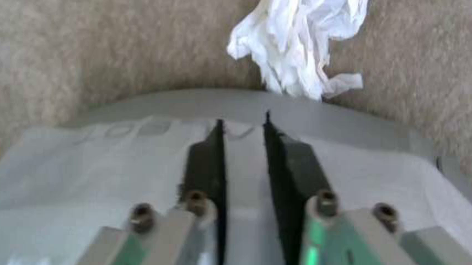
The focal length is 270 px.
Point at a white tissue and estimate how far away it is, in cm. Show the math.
Location: (314, 4)
Endpoints: (247, 16), (360, 24)
Size in the image = √((360 - 247)² + (24 - 16)²) = 113 px
Actual size ≈ 7.2 cm
Depth = focal length × actual size / size in the image = 270 × 7.2 / 113 = 17.2 cm
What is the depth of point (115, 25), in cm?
22.2
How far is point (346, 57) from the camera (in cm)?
19.7
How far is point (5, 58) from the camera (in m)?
0.262
